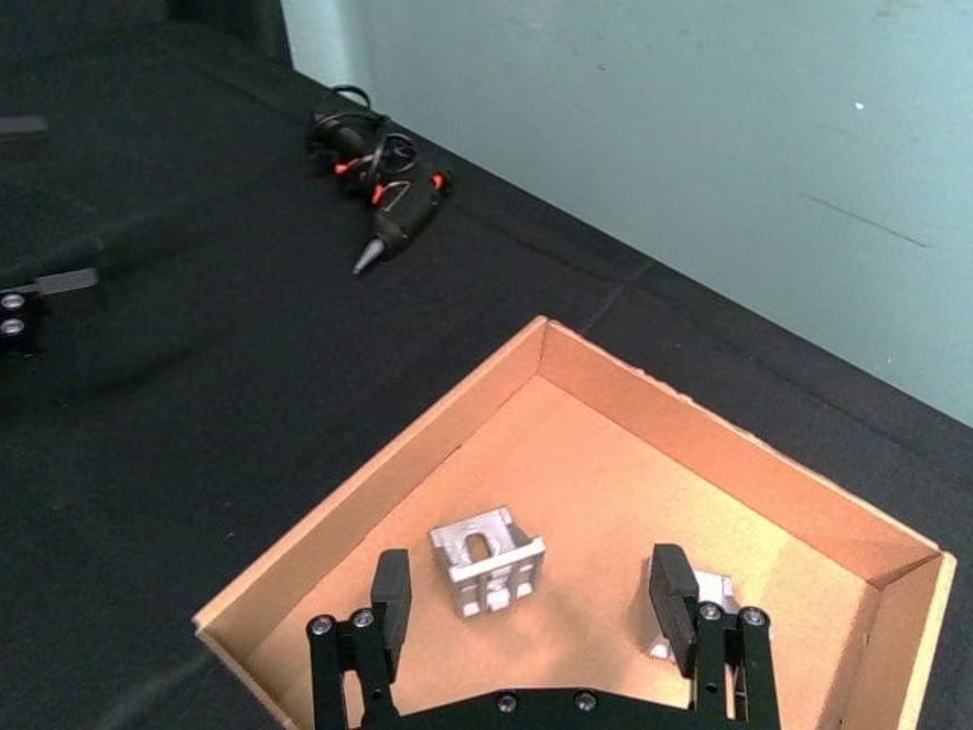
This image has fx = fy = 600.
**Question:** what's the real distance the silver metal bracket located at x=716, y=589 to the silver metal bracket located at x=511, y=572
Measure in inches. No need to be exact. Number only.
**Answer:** 4

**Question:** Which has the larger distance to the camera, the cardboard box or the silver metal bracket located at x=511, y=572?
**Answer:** cardboard box

